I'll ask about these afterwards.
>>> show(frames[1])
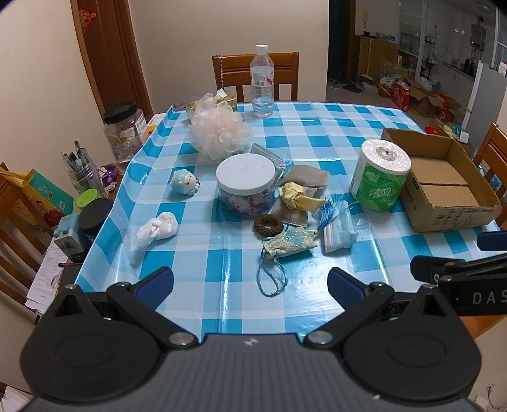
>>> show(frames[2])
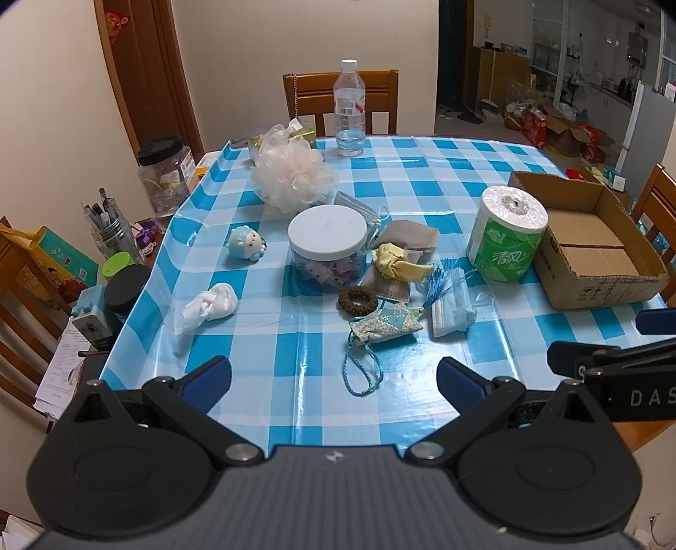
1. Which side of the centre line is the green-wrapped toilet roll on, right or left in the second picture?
right
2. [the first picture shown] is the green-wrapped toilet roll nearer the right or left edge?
right
